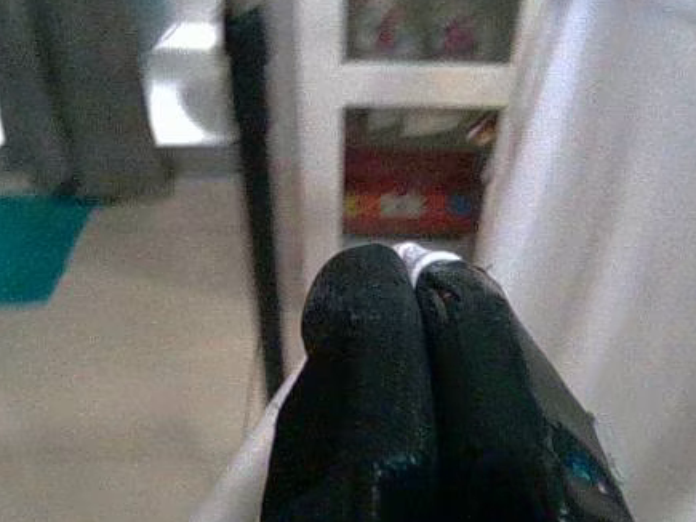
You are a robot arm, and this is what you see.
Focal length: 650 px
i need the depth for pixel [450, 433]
That's 63 millimeters.

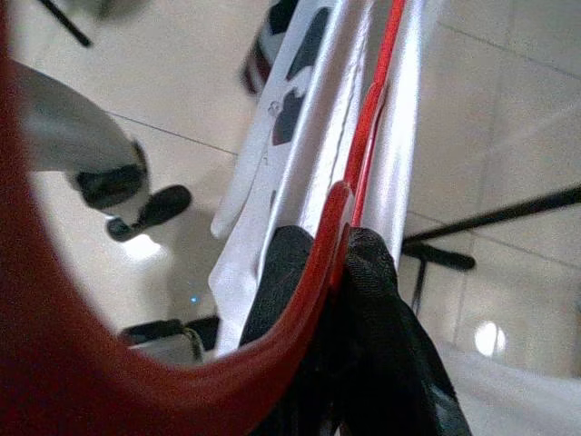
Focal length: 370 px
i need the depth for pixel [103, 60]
That's 854 millimeters.

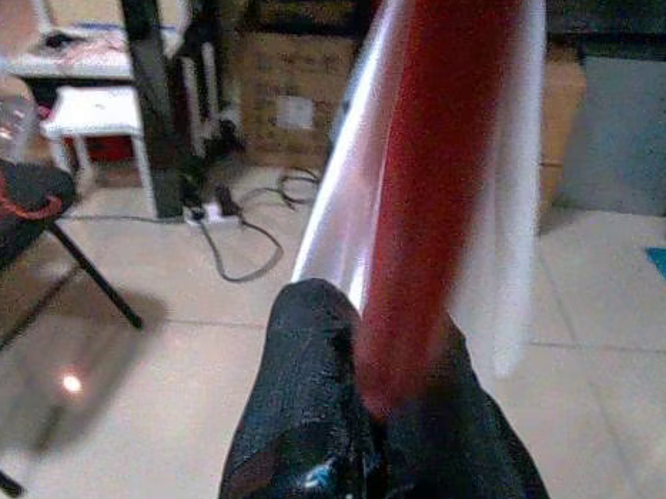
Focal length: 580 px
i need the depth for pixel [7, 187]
That's 906 millimeters.

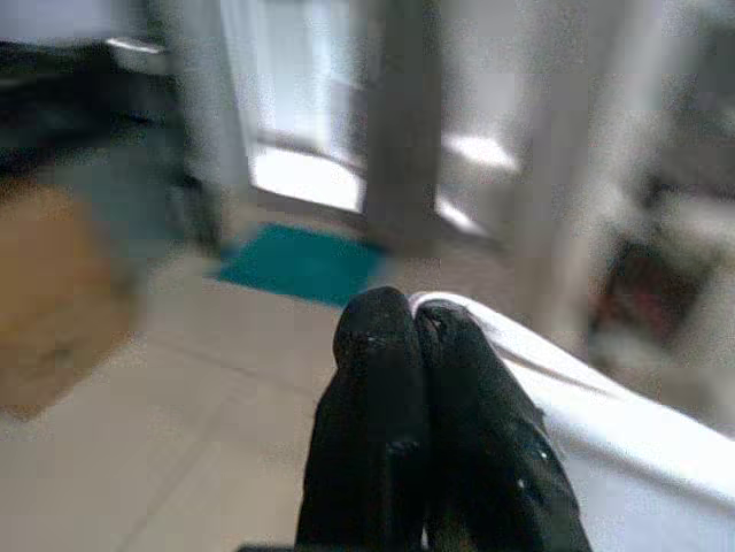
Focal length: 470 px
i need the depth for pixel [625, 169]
That's 853 millimeters.

